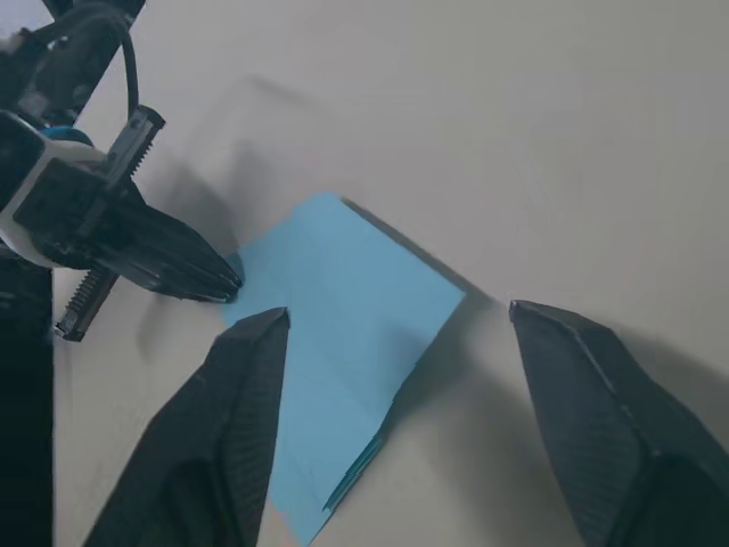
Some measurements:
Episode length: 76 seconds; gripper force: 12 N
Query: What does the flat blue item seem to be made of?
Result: Folded cloth or paper
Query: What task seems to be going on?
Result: Folding or handling a flat sheet
Query: I want to know how far the spot at x=250, y=506 is from the camera.
Result: 6.9 centimetres
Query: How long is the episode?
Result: The episode is 76 seconds long.
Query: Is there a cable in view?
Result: Yes, a dark cable curves near the top left.
